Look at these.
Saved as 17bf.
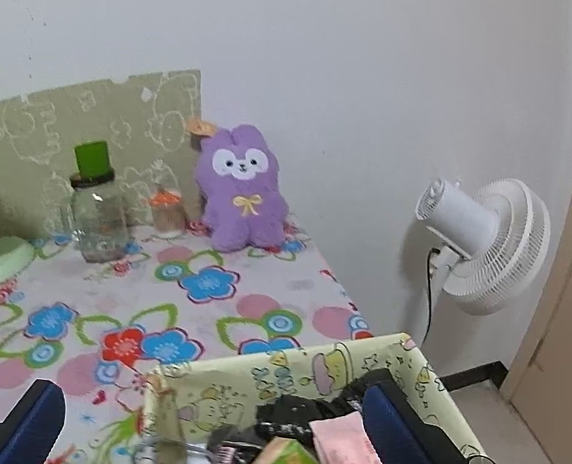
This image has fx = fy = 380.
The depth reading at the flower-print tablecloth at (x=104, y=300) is 0.462 m.
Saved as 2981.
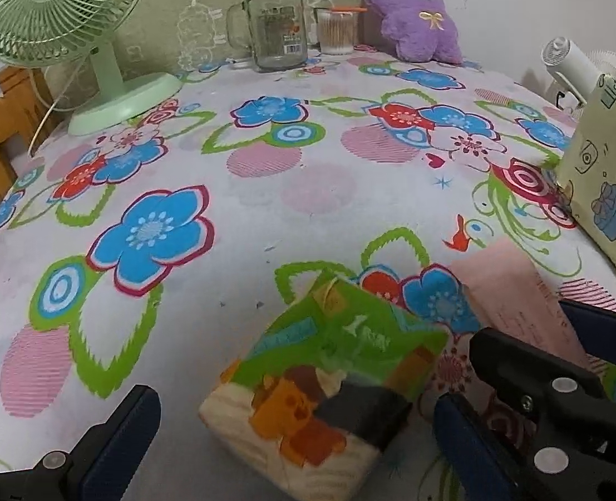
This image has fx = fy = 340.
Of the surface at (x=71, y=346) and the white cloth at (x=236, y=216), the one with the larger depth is the white cloth at (x=236, y=216).
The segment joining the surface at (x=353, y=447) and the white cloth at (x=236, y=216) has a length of 0.144 m.
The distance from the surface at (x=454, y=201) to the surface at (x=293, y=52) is 0.334 m.
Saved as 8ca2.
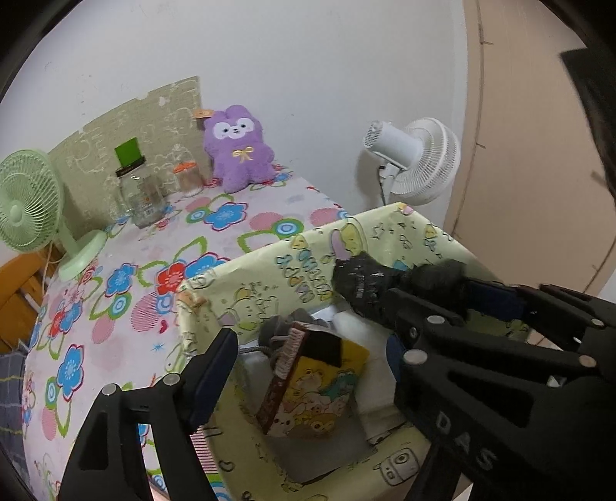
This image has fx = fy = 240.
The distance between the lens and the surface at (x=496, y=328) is 0.126 m.
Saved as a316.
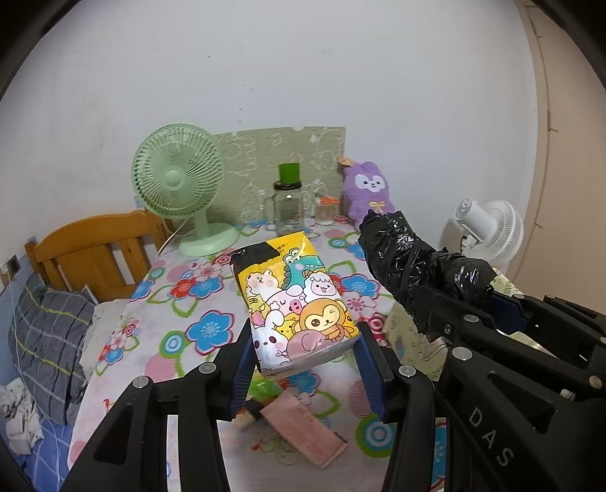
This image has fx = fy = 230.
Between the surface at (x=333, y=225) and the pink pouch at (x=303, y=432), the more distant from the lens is the surface at (x=333, y=225).
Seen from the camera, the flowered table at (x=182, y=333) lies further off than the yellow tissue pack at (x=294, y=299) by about 0.217 m.
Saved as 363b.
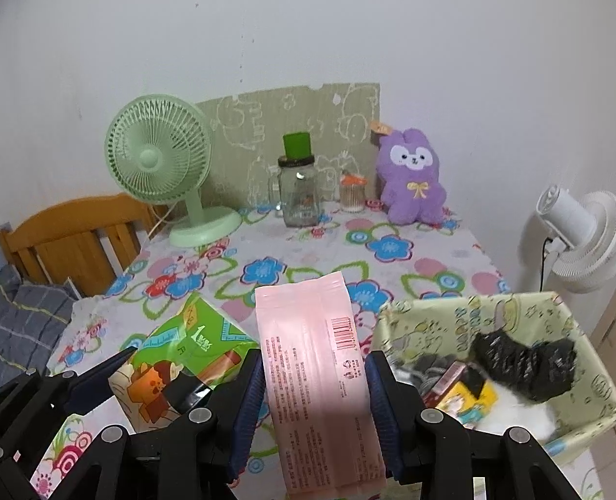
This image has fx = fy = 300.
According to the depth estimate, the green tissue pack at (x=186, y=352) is 0.124 m from the camera.
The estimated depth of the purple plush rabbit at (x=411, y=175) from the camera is 0.559 m.
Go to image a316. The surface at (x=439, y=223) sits 0.809 m from the camera.
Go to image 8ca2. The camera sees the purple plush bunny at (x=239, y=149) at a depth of 0.428 m.
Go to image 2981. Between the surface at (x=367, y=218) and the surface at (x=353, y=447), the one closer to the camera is the surface at (x=353, y=447).
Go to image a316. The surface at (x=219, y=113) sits 0.521 m from the camera.
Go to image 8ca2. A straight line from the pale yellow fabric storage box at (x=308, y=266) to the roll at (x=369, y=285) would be 0.049 m long.
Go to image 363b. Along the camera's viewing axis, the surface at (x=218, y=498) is 0.060 m out.
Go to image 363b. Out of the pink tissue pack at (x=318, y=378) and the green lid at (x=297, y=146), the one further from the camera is the green lid.
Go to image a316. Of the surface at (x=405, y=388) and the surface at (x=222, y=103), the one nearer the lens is the surface at (x=405, y=388).
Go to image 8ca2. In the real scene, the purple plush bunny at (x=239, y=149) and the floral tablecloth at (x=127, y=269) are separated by 0.319 m, point to point.
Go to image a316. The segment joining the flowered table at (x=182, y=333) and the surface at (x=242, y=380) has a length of 0.310 m.
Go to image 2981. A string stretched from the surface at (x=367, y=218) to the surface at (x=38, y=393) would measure 0.195 m.
